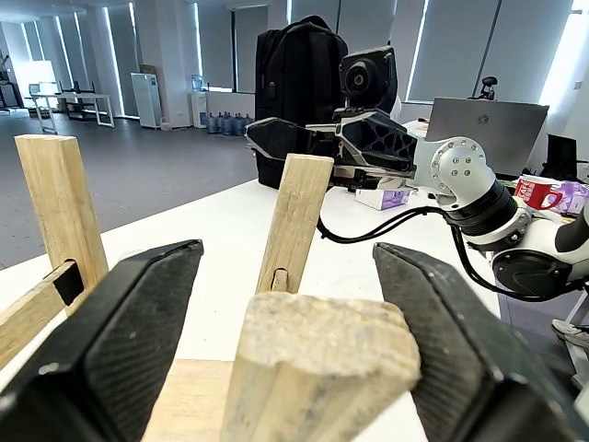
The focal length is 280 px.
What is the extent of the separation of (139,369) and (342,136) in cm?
17.2

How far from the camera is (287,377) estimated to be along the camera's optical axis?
0.229 feet

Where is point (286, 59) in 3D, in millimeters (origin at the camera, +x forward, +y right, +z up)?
(712, -18, 448)

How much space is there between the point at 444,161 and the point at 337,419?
259mm

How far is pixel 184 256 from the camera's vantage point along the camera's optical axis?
0.270ft

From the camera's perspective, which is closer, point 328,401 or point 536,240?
point 328,401

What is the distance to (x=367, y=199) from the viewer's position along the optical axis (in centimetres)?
76.4

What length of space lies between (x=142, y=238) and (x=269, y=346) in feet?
1.849

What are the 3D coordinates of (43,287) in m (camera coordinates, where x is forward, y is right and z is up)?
(0.194, -0.175, -0.037)

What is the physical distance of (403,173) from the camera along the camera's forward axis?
0.243 m

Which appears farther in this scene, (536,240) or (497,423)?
(536,240)

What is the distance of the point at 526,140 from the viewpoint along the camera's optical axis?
895mm

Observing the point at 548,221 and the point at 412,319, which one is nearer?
the point at 412,319

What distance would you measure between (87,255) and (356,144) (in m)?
0.216

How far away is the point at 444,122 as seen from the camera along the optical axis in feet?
3.152

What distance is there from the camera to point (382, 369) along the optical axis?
66 mm

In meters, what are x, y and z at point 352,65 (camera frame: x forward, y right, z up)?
(0.252, 0.053, 0.153)

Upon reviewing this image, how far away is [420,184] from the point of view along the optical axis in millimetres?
276

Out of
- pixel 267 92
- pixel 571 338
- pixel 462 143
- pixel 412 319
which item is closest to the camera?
pixel 412 319

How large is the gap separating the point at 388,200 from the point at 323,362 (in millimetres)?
722

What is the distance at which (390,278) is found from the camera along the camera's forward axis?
78 millimetres

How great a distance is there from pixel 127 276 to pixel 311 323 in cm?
4.7

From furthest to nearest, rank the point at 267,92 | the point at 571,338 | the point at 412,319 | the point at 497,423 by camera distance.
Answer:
the point at 571,338, the point at 267,92, the point at 412,319, the point at 497,423
